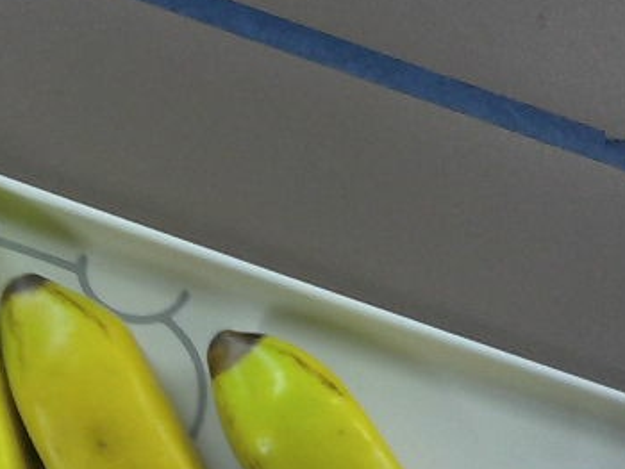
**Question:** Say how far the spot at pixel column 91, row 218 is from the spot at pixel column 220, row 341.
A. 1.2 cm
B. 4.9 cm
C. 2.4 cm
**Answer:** B

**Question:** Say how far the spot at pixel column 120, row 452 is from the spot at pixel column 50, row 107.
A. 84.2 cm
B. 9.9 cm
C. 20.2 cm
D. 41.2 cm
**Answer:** B

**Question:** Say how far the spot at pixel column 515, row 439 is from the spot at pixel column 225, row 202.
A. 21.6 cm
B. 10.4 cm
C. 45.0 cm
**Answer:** B

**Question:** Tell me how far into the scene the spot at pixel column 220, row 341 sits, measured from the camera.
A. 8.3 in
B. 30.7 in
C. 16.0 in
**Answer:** A

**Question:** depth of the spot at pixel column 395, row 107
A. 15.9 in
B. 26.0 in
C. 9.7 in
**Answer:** C

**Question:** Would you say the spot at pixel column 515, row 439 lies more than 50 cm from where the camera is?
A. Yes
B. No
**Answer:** B

